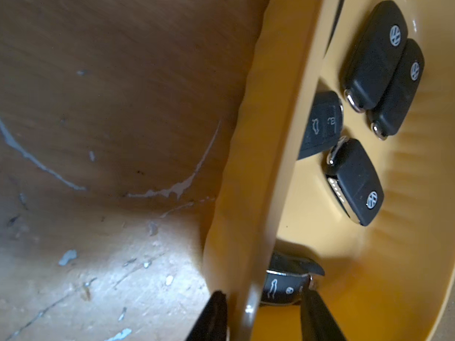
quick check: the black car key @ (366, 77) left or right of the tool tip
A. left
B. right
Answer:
B.
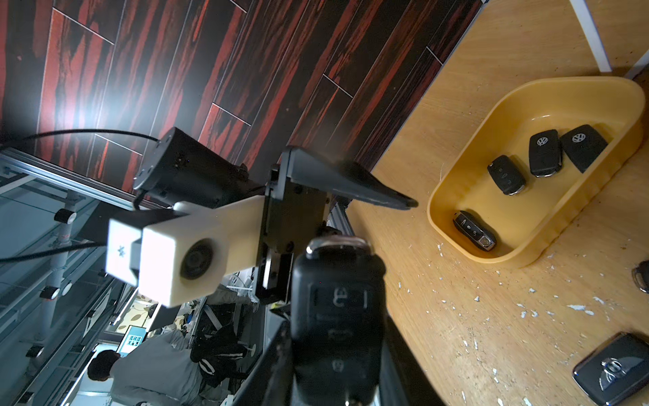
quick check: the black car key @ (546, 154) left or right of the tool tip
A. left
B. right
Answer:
B.
